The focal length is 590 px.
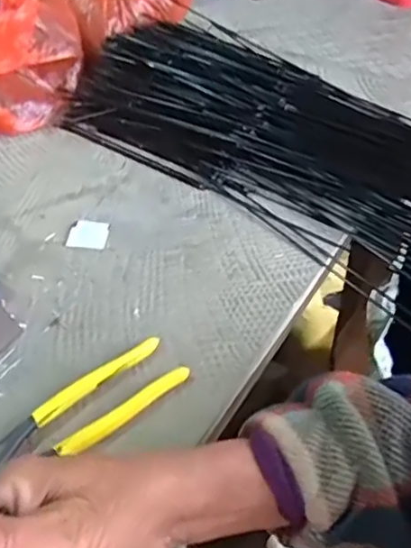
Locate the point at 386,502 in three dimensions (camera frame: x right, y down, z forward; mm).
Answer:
(89, 113, 300)

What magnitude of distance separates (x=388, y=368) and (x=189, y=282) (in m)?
0.220

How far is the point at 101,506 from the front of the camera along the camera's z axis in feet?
0.847

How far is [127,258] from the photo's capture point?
0.546 meters

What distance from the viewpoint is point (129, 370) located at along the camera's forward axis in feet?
1.447

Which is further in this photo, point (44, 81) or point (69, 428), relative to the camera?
point (44, 81)

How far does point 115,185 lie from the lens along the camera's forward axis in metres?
0.633

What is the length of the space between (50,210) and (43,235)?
3.9 cm

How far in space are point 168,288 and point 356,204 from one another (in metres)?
0.207

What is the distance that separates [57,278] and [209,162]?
219 millimetres

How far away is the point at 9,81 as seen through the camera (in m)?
0.721

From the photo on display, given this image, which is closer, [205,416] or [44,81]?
[205,416]

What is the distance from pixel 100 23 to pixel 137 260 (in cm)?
41.9

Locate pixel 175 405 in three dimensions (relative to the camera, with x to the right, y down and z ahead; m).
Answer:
(-0.022, 0.093, 0.428)

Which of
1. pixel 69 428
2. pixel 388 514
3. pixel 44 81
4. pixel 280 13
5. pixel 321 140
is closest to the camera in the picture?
pixel 388 514

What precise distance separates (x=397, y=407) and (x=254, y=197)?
0.330m

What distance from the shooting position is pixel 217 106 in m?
0.671

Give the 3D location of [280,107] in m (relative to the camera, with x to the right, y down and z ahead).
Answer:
(0.083, -0.184, 0.647)

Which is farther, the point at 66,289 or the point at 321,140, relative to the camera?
the point at 321,140

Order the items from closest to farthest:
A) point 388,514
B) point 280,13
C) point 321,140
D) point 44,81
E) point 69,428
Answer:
point 388,514, point 69,428, point 321,140, point 44,81, point 280,13

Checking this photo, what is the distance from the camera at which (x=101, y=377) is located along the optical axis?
435mm

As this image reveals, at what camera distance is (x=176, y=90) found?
69.3 cm

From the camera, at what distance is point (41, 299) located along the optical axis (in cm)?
51.3
